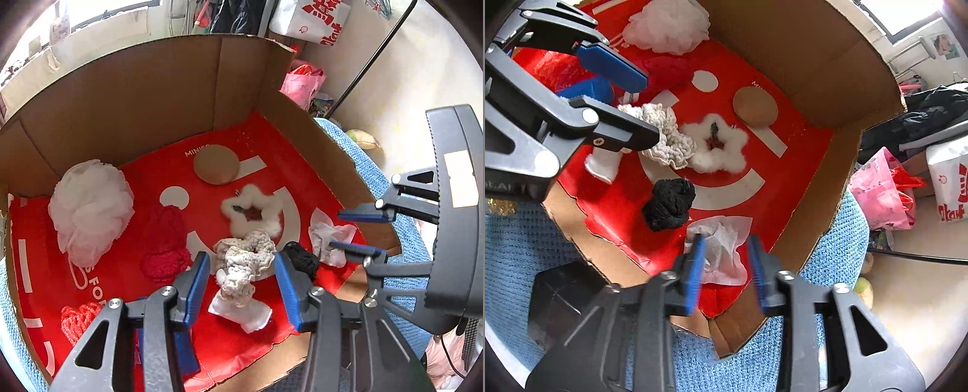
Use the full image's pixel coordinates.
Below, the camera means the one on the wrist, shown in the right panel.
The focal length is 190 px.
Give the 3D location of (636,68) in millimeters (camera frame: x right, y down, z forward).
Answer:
(-59, -83, 94)

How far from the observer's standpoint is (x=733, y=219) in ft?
0.51

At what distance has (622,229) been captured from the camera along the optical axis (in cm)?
13.1

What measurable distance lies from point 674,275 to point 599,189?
0.340 feet

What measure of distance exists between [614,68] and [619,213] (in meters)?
0.11

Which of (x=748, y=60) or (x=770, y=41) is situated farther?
(x=748, y=60)

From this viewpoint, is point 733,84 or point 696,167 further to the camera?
point 733,84

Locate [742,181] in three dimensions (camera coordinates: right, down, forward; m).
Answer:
(0.017, -0.011, 0.176)

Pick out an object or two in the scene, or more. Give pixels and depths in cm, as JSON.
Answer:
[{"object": "pink bag", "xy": [881, 193], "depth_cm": 49.2}]

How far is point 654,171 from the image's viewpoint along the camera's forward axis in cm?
14.8

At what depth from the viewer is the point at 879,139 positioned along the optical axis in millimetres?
597

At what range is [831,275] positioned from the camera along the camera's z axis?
20.2 cm

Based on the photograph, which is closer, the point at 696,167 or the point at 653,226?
the point at 653,226

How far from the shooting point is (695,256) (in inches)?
3.77

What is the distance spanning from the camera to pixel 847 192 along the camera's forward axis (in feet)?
0.79

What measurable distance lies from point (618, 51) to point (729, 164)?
0.20 meters

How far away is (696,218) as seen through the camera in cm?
15.6

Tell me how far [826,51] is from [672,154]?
0.19m
